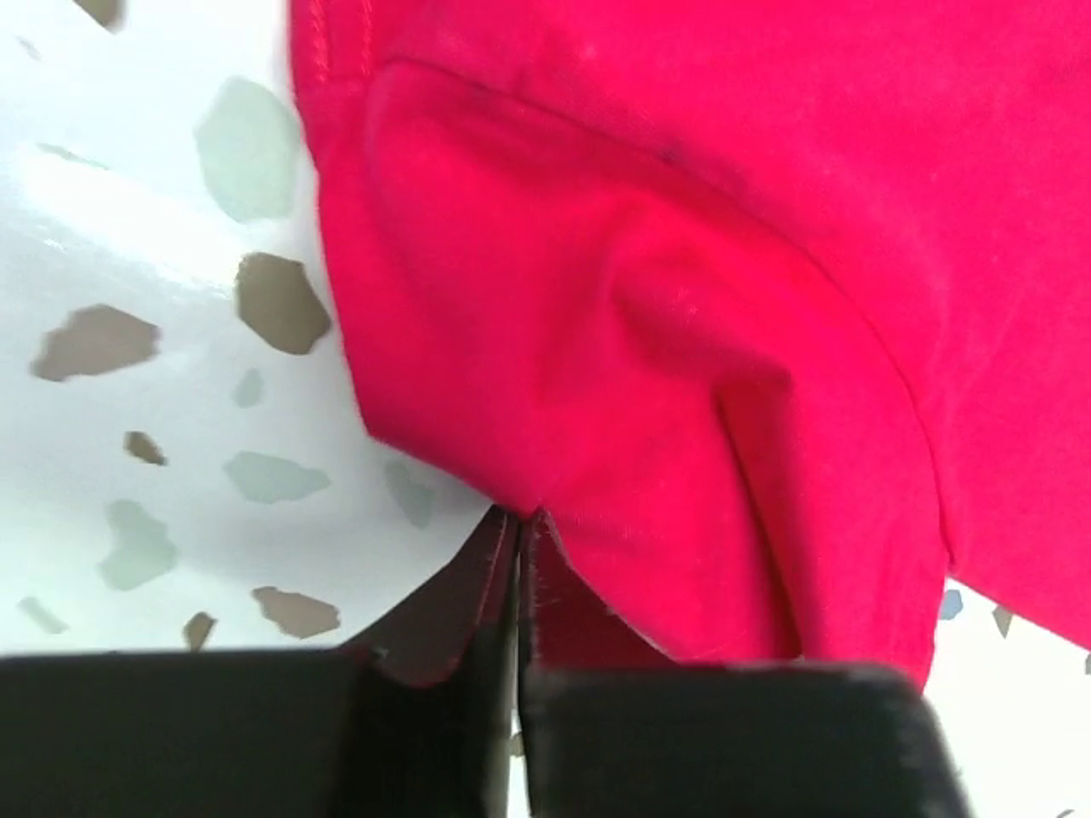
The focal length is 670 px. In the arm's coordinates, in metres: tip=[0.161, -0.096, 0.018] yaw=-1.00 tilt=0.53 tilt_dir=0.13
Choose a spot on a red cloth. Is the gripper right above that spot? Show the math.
Red cloth: pixel (713, 280)
Where the gripper would land: (510, 502)
Error right in the picture: about 0.042 m
Error up in the picture: about 0.053 m
Picture right, in the arm's axes = (cos(yaw), sin(yaw)) = (cos(-1.00), sin(-1.00)) = (0.540, -0.841)
Picture up, in the arm's axes = (-sin(yaw), cos(yaw)) = (0.841, 0.540)
Move = error right * picture right + error up * picture up = 0.042 * (0.540, -0.841) + 0.053 * (0.841, 0.540) = (0.067, -0.007) m
Goal = tip + move = (0.161, -0.096) + (0.067, -0.007) = (0.228, -0.103) m
Distance to move = sqrt(0.067^2 + (-0.007)^2) = 0.067 m
Lined up (within 0.02 m)? 0.067 >= 0.02, so no
